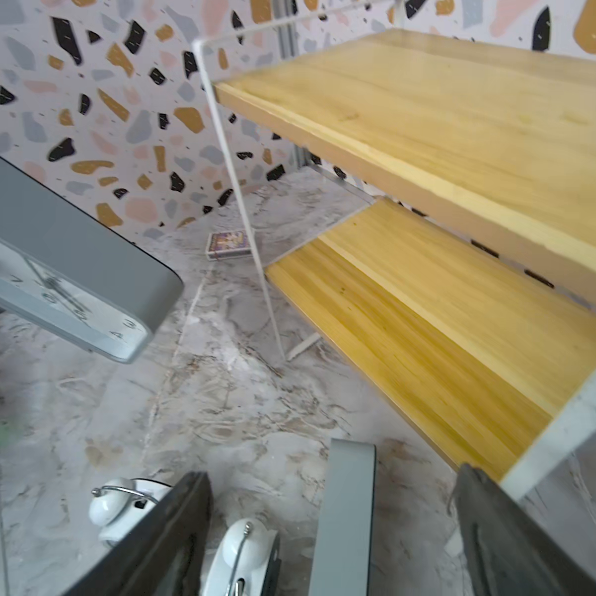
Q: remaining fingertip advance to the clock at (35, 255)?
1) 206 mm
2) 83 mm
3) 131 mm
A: 3) 131 mm
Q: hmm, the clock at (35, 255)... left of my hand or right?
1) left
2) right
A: 1) left
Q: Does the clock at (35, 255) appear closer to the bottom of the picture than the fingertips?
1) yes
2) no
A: 2) no
